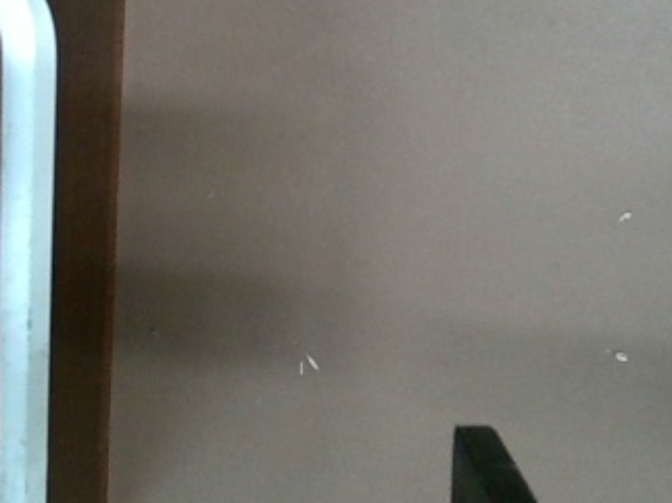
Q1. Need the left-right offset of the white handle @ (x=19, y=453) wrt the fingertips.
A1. 45 millimeters to the left

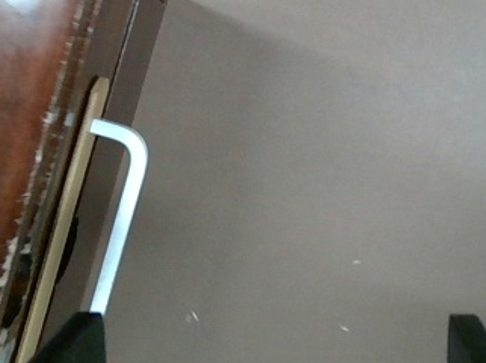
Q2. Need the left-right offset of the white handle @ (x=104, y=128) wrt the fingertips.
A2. 92 millimeters to the left

